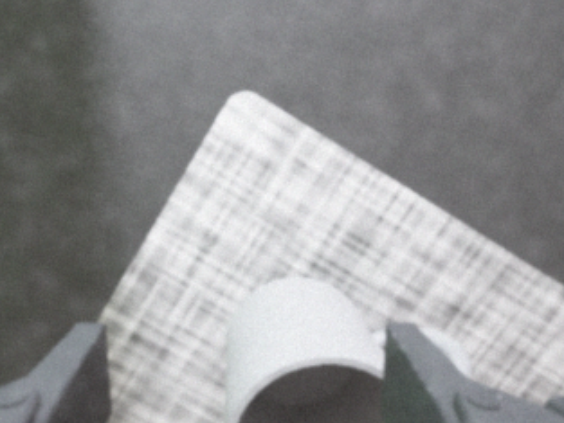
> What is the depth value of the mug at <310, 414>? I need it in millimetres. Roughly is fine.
Around 283 mm
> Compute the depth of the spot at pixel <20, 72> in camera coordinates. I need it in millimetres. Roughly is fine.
Around 237 mm
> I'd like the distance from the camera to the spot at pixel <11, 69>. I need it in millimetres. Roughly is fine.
Around 236 mm
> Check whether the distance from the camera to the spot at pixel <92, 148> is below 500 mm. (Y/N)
Y
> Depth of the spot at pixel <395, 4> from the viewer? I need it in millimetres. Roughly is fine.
Around 253 mm
